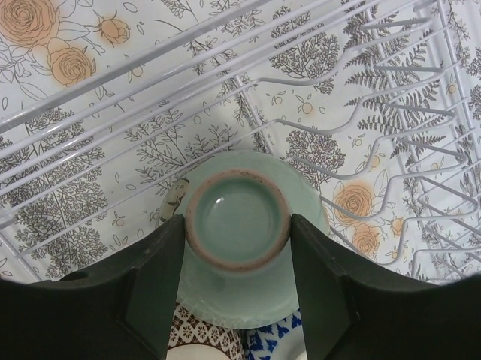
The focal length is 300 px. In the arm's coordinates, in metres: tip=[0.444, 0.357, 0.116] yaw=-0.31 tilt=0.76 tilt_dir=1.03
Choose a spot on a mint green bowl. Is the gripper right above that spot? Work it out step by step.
Mint green bowl: at (237, 199)
Going straight down, the gripper lands at: (237, 220)
Offset right in the image: about 0.001 m
Offset up in the image: about 0.011 m
Image right, in the arm's axes = (cos(yaw), sin(yaw)) = (cos(-0.31), sin(-0.31)) = (0.952, -0.305)
Image up, in the arm's axes = (-sin(yaw), cos(yaw)) = (0.305, 0.952)
Move = offset right * image right + offset up * image up = 0.001 * (0.952, -0.305) + 0.011 * (0.305, 0.952) = (0.004, 0.010) m
New position = tip + move = (0.444, 0.357) + (0.004, 0.010) = (0.448, 0.367) m
Length of the move = sqrt(0.004^2 + 0.010^2) = 0.011 m
Lined up (within 0.02 m)? 0.011 < 0.02, so yes
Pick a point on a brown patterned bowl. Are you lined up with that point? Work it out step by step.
Brown patterned bowl: at (196, 339)
Going straight down, the gripper lands at: (237, 220)
Offset right in the image: about -0.021 m
Offset up in the image: about -0.077 m
Image right, in the arm's axes = (cos(yaw), sin(yaw)) = (cos(-0.31), sin(-0.31)) = (0.952, -0.305)
Image up, in the arm's axes = (-sin(yaw), cos(yaw)) = (0.305, 0.952)
Move = offset right * image right + offset up * image up = -0.021 * (0.952, -0.305) + (-0.077) * (0.305, 0.952) = (-0.043, -0.067) m
New position = tip + move = (0.444, 0.357) + (-0.043, -0.067) = (0.401, 0.290) m
Length of the move = sqrt((-0.043)^2 + (-0.067)^2) = 0.080 m
Lined up (within 0.02 m)? 0.080 >= 0.02, so no
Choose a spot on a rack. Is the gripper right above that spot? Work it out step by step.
Rack: at (452, 116)
Going straight down, the gripper lands at: (237, 220)
Offset right in the image: about 0.221 m
Offset up in the image: about 0.063 m
Image right, in the arm's axes = (cos(yaw), sin(yaw)) = (cos(-0.31), sin(-0.31)) = (0.952, -0.305)
Image up, in the arm's axes = (-sin(yaw), cos(yaw)) = (0.305, 0.952)
Move = offset right * image right + offset up * image up = 0.221 * (0.952, -0.305) + 0.063 * (0.305, 0.952) = (0.230, -0.007) m
New position = tip + move = (0.444, 0.357) + (0.230, -0.007) = (0.674, 0.350) m
Length of the move = sqrt(0.230^2 + (-0.007)^2) = 0.230 m
Lined up (within 0.02 m)? 0.230 >= 0.02, so no
